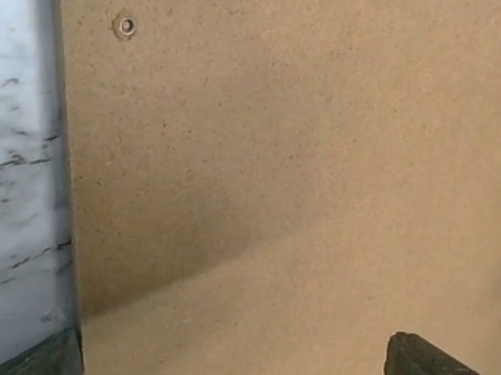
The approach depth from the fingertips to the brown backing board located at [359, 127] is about 2.5 in.
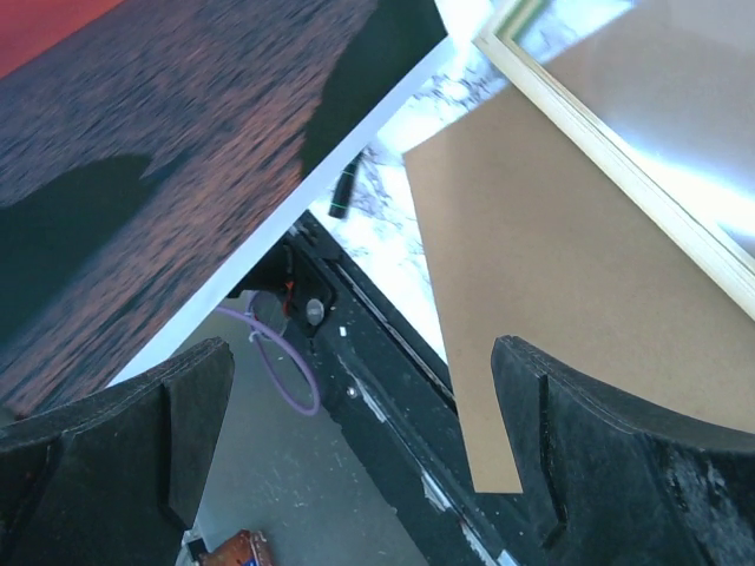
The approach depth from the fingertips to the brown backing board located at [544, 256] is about 6.0 in.
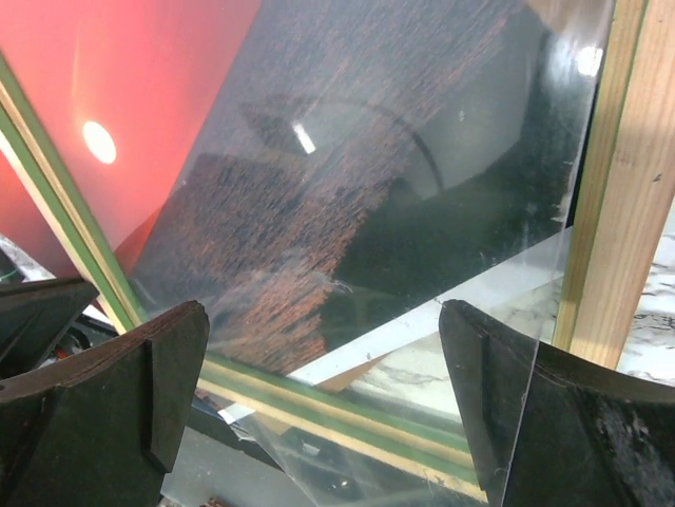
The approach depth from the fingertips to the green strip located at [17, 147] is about 5.3 in.
